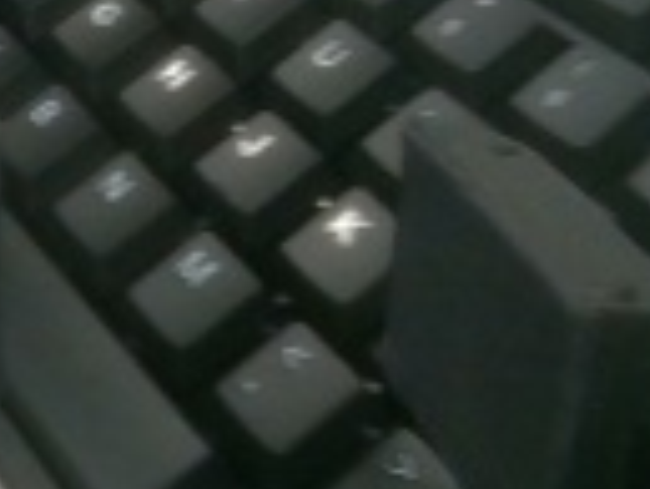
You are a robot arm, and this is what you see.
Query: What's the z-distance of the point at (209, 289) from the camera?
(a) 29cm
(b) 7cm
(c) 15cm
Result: c
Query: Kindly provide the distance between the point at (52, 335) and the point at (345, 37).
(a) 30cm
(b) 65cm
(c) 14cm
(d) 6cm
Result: d
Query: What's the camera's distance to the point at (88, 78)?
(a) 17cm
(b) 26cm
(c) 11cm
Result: a
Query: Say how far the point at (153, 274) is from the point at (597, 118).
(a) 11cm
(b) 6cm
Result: b
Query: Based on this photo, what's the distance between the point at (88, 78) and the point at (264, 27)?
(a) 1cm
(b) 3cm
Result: b
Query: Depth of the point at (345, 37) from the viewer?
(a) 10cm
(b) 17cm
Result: b
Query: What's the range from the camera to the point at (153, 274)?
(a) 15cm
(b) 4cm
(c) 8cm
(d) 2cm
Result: a
